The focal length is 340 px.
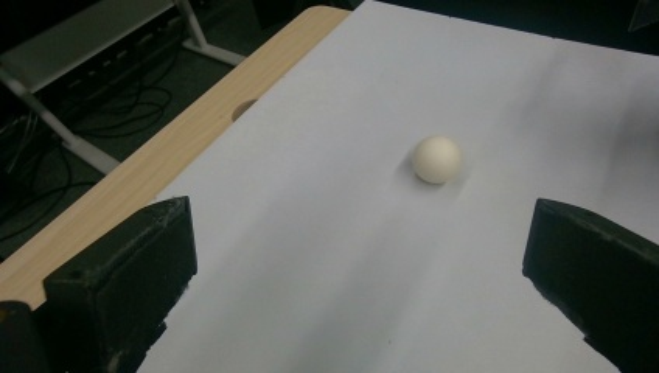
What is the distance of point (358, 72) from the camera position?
1.300 feet

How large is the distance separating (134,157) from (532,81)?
449mm

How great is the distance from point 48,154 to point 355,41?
1543 mm

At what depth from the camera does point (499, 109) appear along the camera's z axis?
1.110 feet

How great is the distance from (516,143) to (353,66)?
0.202 meters

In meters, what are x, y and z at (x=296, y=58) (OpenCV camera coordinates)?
(-0.046, -0.176, 0.462)

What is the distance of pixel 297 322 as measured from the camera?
241 mm

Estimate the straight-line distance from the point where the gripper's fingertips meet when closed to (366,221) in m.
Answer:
0.172

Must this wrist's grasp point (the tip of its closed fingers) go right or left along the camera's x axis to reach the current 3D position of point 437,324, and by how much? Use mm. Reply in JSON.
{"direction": "right", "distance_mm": 65}

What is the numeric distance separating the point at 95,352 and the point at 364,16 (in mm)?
494

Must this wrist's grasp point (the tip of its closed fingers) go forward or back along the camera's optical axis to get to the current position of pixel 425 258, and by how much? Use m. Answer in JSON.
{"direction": "forward", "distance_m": 0.145}

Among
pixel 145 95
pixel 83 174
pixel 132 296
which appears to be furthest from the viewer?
pixel 145 95

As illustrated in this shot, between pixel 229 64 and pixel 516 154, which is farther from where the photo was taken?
pixel 229 64

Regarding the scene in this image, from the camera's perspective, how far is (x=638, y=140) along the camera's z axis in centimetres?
29.9

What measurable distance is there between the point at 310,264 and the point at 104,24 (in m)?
1.574

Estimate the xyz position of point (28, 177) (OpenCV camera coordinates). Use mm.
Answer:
(-1198, -34, 1332)

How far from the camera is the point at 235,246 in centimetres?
28.2

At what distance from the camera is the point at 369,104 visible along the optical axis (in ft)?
1.192

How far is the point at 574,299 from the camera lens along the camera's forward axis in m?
0.073

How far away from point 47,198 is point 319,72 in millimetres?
1368

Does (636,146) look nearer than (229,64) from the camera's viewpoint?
Yes

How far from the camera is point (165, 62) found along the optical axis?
170.0cm

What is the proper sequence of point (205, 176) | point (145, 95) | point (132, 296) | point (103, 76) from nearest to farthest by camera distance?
point (132, 296) < point (205, 176) < point (145, 95) < point (103, 76)

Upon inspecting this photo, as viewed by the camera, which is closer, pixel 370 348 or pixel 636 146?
pixel 370 348

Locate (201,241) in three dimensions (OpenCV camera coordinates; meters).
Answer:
(-0.110, 0.047, 0.288)

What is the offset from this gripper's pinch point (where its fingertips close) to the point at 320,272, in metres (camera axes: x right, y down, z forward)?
(-0.016, 0.059, 0.148)

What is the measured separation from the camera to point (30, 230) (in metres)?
1.181
